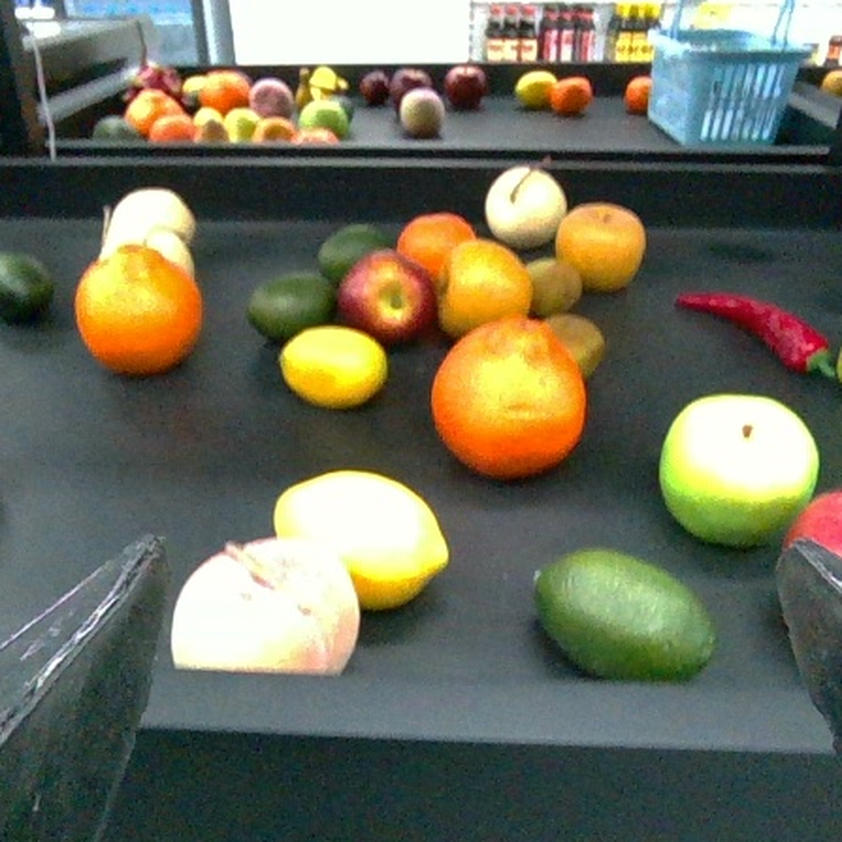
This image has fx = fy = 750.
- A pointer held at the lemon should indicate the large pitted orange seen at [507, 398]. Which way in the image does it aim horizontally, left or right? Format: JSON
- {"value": "right"}
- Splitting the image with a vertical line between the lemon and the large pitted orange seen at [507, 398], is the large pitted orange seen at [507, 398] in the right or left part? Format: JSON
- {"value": "right"}
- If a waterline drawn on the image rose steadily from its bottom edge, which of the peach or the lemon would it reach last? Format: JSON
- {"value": "the lemon"}
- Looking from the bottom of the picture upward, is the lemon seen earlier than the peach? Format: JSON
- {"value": "no"}
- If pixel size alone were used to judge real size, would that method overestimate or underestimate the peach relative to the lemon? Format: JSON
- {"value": "overestimate"}
